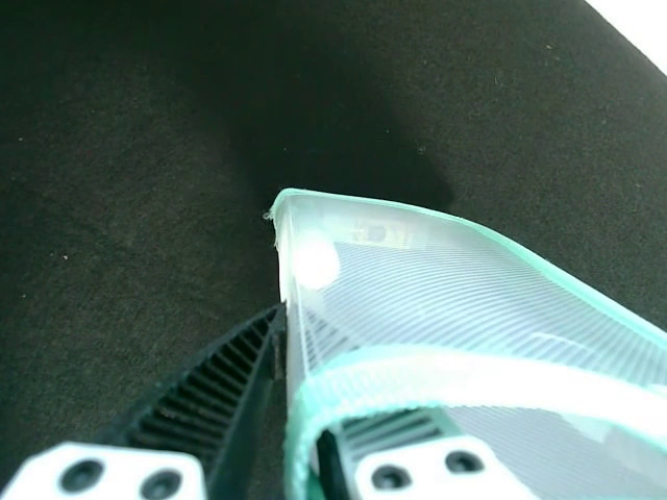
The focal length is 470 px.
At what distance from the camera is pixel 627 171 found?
0.25m

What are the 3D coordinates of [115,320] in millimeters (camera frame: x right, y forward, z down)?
(-100, 229, 37)

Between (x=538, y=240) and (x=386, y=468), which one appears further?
(x=538, y=240)

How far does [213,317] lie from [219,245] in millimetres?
37

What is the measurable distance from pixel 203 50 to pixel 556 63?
170mm

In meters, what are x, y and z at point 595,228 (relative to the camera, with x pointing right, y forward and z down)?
(0.147, 0.256, -0.008)

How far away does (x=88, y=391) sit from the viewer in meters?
0.23

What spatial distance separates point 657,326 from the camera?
27.5 cm

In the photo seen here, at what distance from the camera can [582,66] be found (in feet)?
0.78

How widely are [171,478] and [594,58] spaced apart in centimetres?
26.3

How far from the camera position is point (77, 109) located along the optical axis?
208mm

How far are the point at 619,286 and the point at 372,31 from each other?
0.19 m

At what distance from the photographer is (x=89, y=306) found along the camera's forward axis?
0.23m

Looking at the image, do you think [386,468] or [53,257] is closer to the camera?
[386,468]

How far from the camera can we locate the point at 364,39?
0.722 feet

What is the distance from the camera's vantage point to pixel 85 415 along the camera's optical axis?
0.24 m
